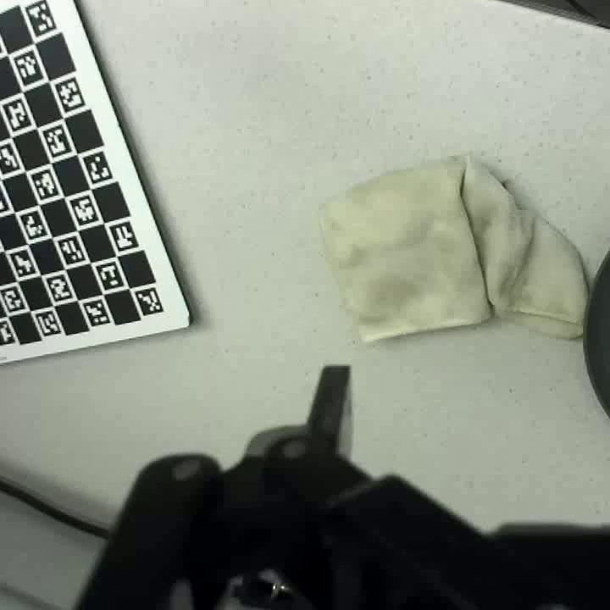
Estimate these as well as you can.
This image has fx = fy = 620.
How long is the towel at pixel (440,252), as best you can tell? (Unit: mm) Answer: About 186 mm
Estimate how far from the lens the towel at pixel (440,252) is. (Unit: mm) Answer: About 454 mm
